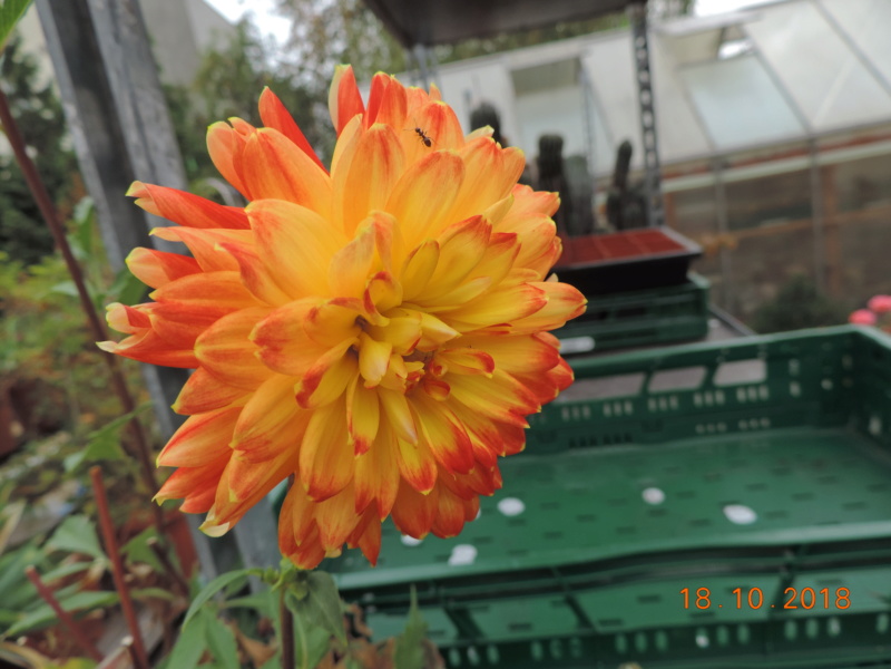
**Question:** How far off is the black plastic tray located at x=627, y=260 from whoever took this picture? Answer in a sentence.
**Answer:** From the lens, the black plastic tray located at x=627, y=260 is about 135.2 cm away.

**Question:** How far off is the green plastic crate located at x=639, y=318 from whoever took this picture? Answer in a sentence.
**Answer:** From the lens, the green plastic crate located at x=639, y=318 is about 143.6 cm away.

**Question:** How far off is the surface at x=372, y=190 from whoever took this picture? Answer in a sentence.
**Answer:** From the lens, the surface at x=372, y=190 is about 65.4 cm away.

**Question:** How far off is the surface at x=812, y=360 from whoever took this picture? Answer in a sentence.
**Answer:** From the lens, the surface at x=812, y=360 is about 115.7 cm away.

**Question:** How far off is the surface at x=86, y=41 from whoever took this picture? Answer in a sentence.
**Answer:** From the lens, the surface at x=86, y=41 is about 82.8 cm away.

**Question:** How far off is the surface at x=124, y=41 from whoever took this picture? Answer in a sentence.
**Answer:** From the lens, the surface at x=124, y=41 is about 80.5 cm away.

